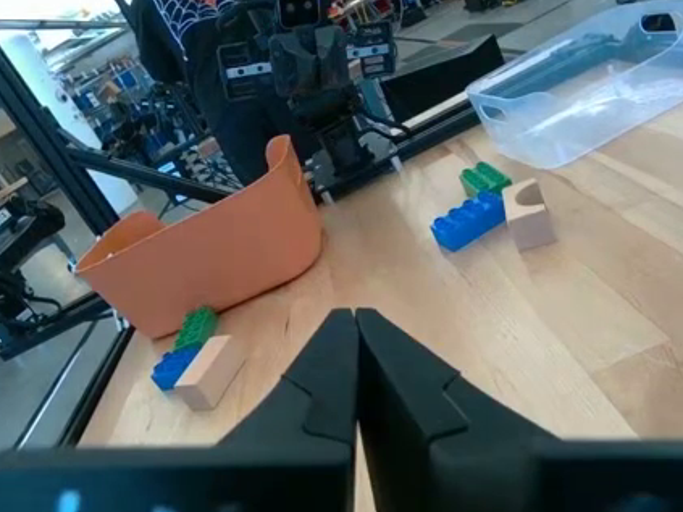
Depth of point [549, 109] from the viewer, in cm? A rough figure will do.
50 cm
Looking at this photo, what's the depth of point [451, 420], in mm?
63 mm
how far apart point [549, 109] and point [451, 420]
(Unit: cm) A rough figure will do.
50 cm
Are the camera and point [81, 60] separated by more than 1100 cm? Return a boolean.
false
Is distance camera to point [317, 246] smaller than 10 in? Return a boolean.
false
